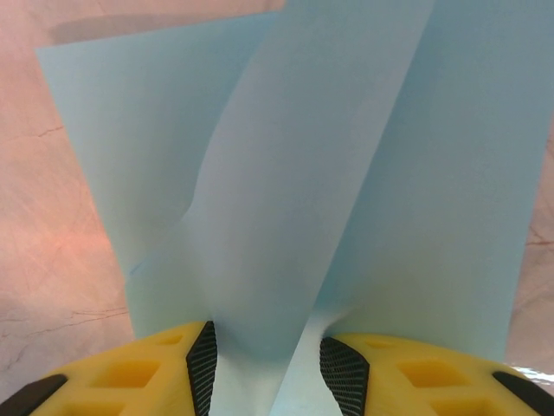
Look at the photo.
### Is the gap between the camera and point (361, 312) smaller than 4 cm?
no

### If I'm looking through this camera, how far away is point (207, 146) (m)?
around 0.065 m

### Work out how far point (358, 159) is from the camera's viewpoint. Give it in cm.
around 6.3 cm

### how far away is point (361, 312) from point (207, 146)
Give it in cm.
around 4.8 cm

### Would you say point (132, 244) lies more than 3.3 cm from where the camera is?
yes

